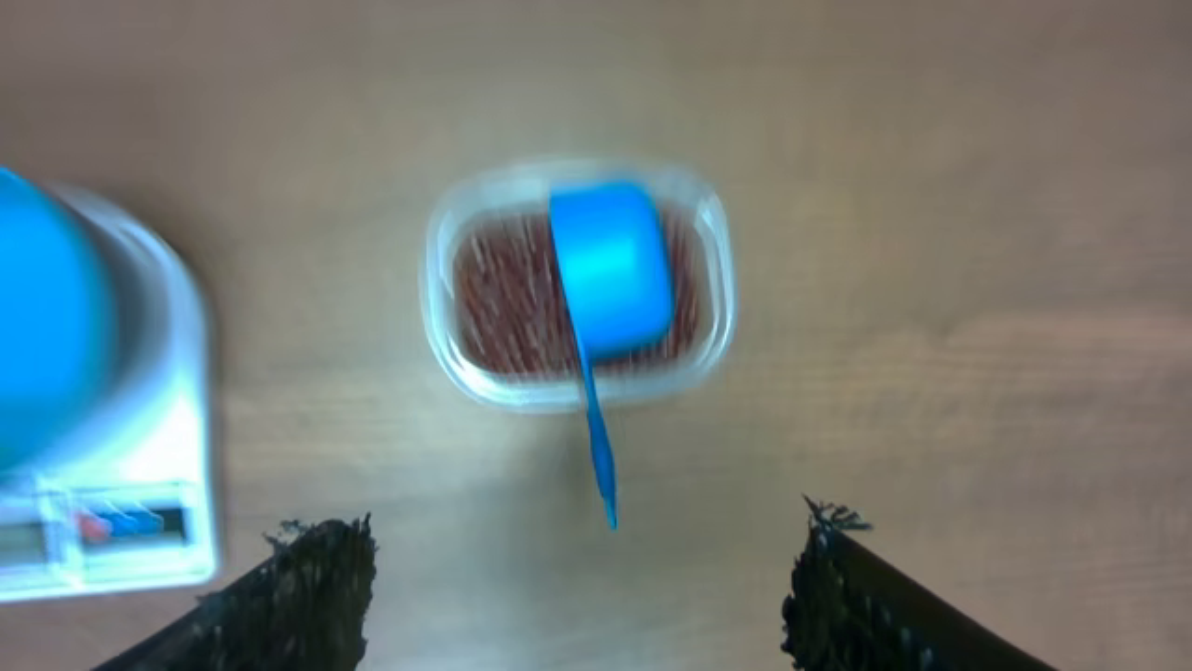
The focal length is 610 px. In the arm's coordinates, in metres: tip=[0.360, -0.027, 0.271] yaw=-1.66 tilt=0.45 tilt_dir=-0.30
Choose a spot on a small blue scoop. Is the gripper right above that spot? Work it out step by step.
Small blue scoop: pixel (609, 245)
Spot straight below the gripper: (547, 396)
Offset right in the image: about 0.024 m
Offset up in the image: about 0.076 m
Image right, in the arm's axes = (cos(yaw), sin(yaw)) = (cos(-1.66), sin(-1.66)) = (-0.089, -0.996)
Image up, in the arm's axes = (-sin(yaw), cos(yaw)) = (0.996, -0.089)
Move = offset right * image right + offset up * image up = 0.024 * (-0.089, -0.996) + 0.076 * (0.996, -0.089) = (0.074, -0.031) m
Target = tip + move = (0.360, -0.027) + (0.074, -0.031) = (0.434, -0.058) m
Distance to move = sqrt(0.074^2 + (-0.031)^2) = 0.080 m
Lined up (within 0.02 m)? 0.080 >= 0.02, so no
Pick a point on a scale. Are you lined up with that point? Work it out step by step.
Scale: pixel (105, 500)
Spot straight below the gripper: (547, 396)
Offset right in the image: about -0.247 m
Offset up in the image: about -0.057 m
Image right, in the arm's axes = (cos(yaw), sin(yaw)) = (cos(-1.66), sin(-1.66)) = (-0.089, -0.996)
Image up, in the arm's axes = (-sin(yaw), cos(yaw)) = (0.996, -0.089)
Move = offset right * image right + offset up * image up = -0.247 * (-0.089, -0.996) + (-0.057) * (0.996, -0.089) = (-0.035, 0.251) m
Target = tip + move = (0.360, -0.027) + (-0.035, 0.251) = (0.325, 0.224) m
Distance to move = sqrt((-0.035)^2 + 0.251^2) = 0.253 m
Lined up (within 0.02 m)? 0.253 >= 0.02, so no
